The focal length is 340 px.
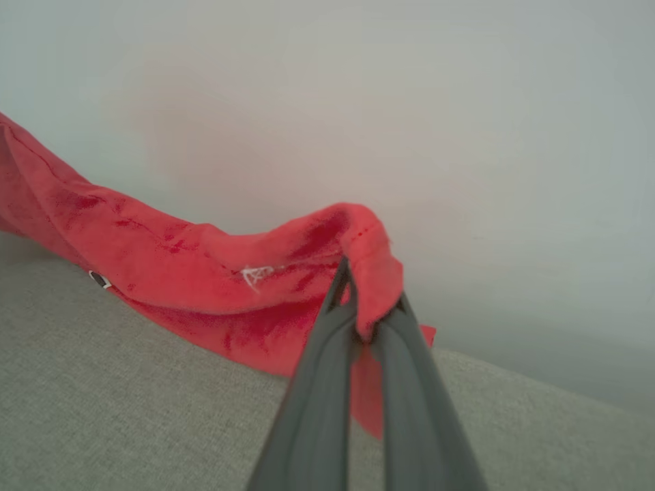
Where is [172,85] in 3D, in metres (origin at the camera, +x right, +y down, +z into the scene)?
(-0.156, -0.163, 0.351)

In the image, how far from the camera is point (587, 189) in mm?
244

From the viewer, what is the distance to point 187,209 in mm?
471

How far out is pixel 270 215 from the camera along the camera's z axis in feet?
1.340

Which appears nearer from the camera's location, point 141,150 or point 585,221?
point 585,221

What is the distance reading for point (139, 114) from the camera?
0.397 metres

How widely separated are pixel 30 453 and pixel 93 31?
380 millimetres

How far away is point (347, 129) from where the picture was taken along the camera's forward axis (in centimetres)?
30.0

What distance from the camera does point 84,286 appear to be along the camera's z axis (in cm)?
25.6

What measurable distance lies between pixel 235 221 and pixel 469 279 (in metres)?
0.292

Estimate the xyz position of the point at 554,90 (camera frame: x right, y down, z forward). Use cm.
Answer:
(15.8, -10.9, 21.6)

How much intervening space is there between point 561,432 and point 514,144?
200mm

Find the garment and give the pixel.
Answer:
(183, 266)

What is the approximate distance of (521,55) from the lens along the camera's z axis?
212 mm

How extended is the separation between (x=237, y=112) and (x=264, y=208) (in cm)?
11.1

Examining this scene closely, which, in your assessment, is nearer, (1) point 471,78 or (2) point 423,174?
(1) point 471,78

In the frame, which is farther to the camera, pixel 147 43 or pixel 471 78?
pixel 147 43

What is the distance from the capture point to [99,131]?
44.9cm
